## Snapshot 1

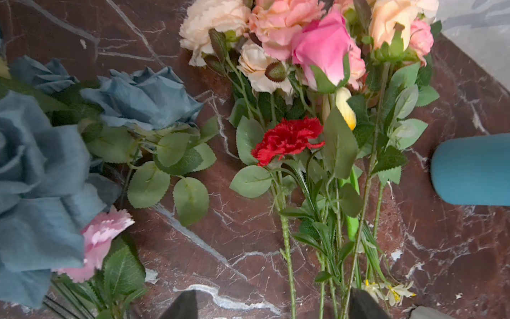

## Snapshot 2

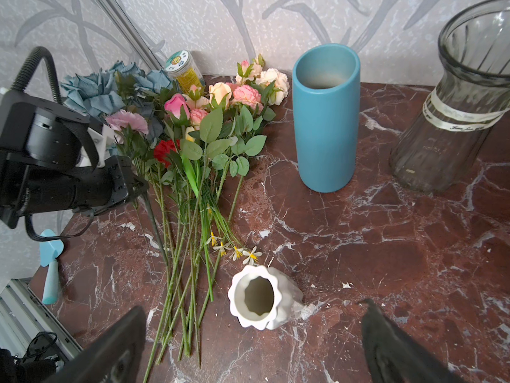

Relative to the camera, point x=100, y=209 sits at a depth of 34.4 cm.
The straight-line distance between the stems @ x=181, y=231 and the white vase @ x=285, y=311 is 32.8 cm.
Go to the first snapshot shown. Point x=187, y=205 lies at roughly 24.7 cm from the camera.
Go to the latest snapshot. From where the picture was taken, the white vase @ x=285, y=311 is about 20.3 cm away.
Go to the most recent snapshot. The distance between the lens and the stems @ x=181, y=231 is 46.9 cm.
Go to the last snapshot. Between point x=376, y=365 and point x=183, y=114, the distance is 46.8 cm.
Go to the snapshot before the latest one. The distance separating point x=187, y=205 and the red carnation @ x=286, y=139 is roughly 11.8 cm.
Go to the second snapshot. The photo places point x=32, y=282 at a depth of 54.3 cm.
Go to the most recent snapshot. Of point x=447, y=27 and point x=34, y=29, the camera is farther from point x=34, y=29.
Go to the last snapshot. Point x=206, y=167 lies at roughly 43.5 cm from the camera.
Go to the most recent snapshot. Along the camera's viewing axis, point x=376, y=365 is 8.4 cm out.
